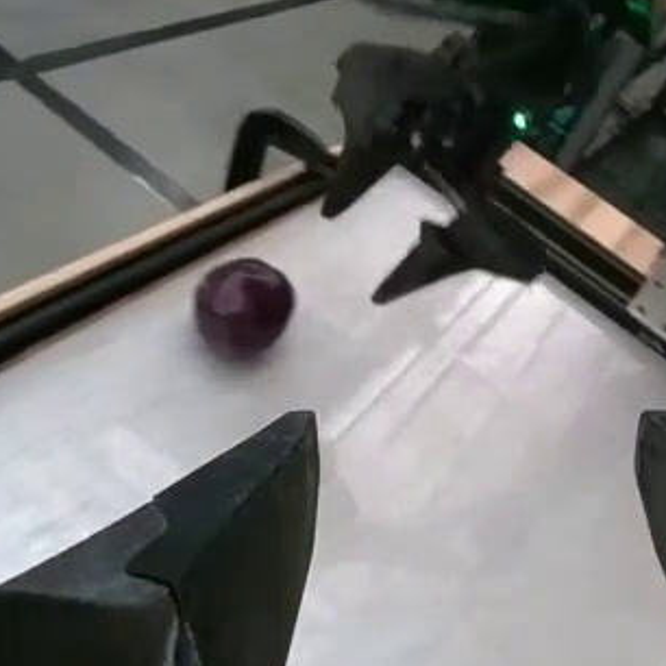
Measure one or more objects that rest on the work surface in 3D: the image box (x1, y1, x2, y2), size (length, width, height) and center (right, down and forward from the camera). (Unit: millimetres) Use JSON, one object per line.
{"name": "dark purple ball", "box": [196, 259, 296, 359], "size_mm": [59, 53, 55], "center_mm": [-62, -12, 487]}

